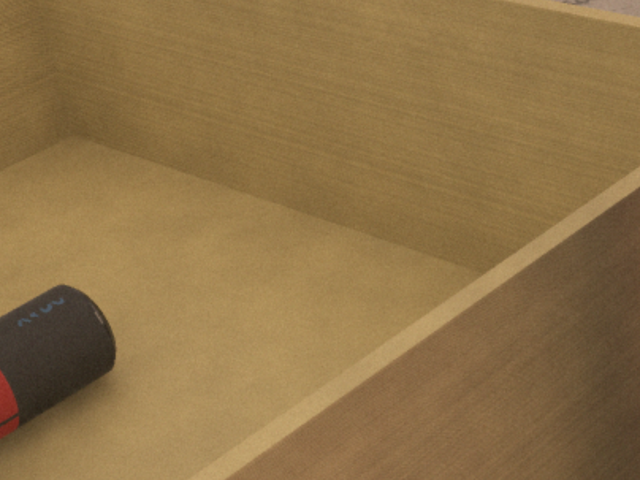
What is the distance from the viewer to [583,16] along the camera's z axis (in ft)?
2.455

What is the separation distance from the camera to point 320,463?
0.501 m

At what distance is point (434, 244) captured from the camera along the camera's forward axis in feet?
2.967

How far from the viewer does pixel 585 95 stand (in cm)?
77.0

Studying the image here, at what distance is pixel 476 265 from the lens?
34.88 inches

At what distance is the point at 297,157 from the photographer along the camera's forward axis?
96.3 centimetres

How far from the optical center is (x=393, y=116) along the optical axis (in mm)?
881
